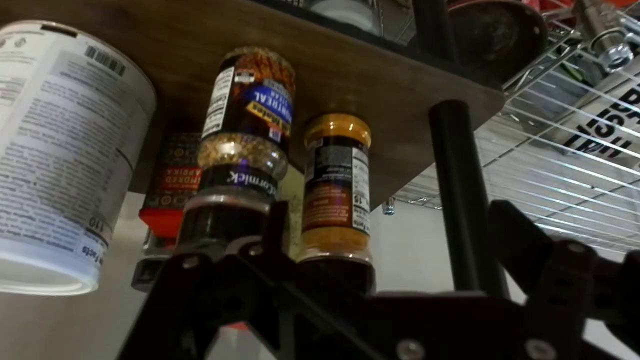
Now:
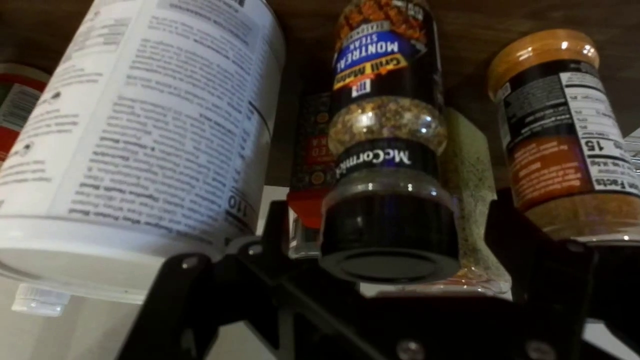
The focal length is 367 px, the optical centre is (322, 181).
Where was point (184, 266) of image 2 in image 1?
on the gripper
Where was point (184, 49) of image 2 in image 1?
[68, 110]
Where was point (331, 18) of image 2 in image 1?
[191, 89]
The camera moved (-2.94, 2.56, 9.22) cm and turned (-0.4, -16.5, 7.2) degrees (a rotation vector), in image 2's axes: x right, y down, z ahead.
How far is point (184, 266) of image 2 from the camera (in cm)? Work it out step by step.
In image 1: it moves with the camera, so can't triangulate
Depth by eye ≈ 10.4 cm
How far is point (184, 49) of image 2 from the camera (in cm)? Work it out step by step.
In image 1: (68, 110)
Lens distortion: small
Corrected for the turn = (68, 110) rotated by (0.4, 16.5, -7.2) degrees = (195, 139)
Disparity in y = 139 − 49 = 90 px
Pixels from centre = 139 − 181 = -42 px
Depth = (focal length × move down − pixels from centre × move ahead) ÷ disparity = (367 × 2.56 − (-42) × 9.22) ÷ 90 = (939.52 − (-387.24)) ÷ 90 = 1326.76 ÷ 90 = 14.7 cm
